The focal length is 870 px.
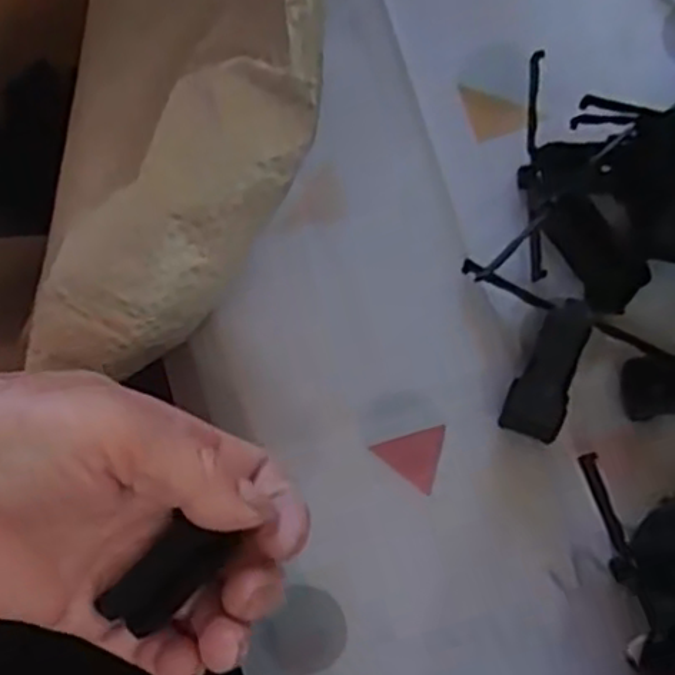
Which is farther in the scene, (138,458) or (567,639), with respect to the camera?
(567,639)

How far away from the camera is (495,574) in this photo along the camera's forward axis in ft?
1.022

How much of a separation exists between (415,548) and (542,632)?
53 mm

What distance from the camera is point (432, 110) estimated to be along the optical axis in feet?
1.205

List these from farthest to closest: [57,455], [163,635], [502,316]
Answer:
[502,316] → [163,635] → [57,455]

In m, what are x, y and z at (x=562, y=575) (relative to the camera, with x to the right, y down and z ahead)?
(0.080, 0.086, 0.314)

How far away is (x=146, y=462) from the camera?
230 millimetres

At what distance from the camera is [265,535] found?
257 millimetres

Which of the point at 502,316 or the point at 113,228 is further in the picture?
the point at 502,316

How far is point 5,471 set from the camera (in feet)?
0.720

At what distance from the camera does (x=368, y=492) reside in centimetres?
31.3

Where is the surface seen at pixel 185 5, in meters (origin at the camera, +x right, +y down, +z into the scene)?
(-0.052, -0.108, 0.312)

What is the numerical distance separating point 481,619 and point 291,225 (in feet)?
0.532

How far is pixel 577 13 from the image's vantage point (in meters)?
0.392

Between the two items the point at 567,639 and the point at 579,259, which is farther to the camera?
the point at 579,259

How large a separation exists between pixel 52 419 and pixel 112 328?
84 mm

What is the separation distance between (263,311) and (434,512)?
97mm

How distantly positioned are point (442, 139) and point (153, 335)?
139 mm

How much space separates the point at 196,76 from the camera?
0.288 m

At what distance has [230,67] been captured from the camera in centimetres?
28.3

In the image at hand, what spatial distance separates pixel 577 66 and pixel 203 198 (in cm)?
17.8

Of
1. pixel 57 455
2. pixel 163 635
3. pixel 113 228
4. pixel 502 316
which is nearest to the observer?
pixel 57 455

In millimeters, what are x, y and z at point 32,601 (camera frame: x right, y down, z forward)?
(-92, 80, 247)
